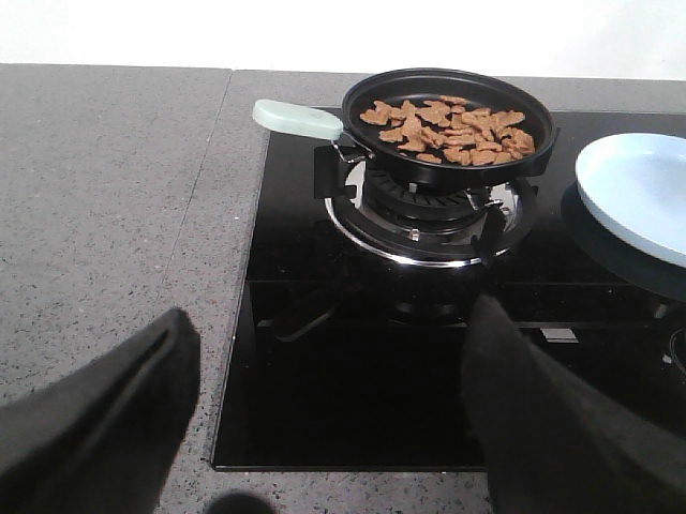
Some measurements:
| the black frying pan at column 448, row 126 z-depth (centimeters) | 43.5 |
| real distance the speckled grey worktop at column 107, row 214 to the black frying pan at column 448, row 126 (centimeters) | 29.6 |
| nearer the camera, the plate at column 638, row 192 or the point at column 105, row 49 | plate at column 638, row 192 |
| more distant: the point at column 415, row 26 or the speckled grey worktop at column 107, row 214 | point at column 415, row 26 |
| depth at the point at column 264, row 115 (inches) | 13.2 |
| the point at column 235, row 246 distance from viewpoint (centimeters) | 42.2 |
